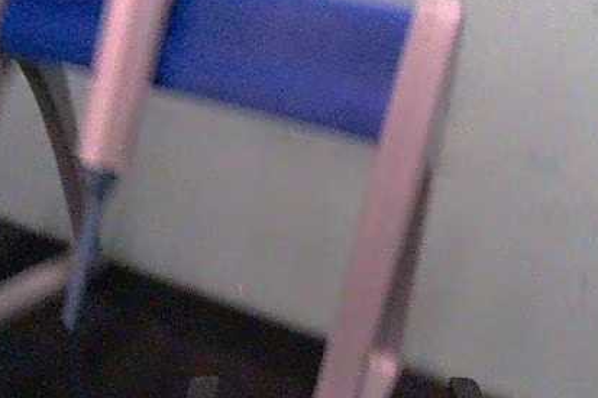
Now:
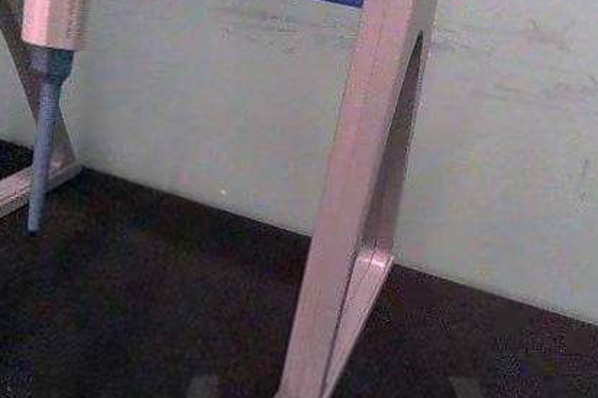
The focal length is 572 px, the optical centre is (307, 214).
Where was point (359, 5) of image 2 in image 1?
[378, 140]
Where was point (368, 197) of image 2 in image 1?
[383, 307]
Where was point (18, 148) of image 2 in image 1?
[49, 245]
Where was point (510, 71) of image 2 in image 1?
[510, 192]
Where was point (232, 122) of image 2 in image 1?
[253, 228]
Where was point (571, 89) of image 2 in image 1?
[566, 209]
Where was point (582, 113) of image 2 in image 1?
[578, 231]
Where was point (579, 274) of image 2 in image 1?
[584, 383]
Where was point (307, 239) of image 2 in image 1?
[321, 341]
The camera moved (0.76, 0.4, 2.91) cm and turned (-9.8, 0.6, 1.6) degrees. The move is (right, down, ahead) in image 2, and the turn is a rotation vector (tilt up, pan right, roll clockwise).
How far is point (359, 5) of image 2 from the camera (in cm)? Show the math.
Match in image 1: (378, 140)
Lens distortion: small
Without the rotation = (378, 140) rotated by (9.8, -0.6, -1.6) degrees = (371, 35)
Parallax in y = 35 - 5 = 30 px
Pixels from centre = 35 - 214 = -179 px
Depth = (focal length * move down - pixels from centre * move ahead) / parallax = (572 * 0.4 - (-179) * 2.91) / 30 = (228.8 - (-520.89)) / 30 = 749.69 / 30 = 25.0 cm
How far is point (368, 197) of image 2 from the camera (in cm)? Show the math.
Match in image 1: (383, 307)
Lens distortion: small
Without the rotation = (383, 307) rotated by (9.8, -0.6, -1.6) degrees = (377, 206)
Parallax in x = 377 - 368 = 9 px, too small to triangulate
Estimated depth: about 25.8 cm
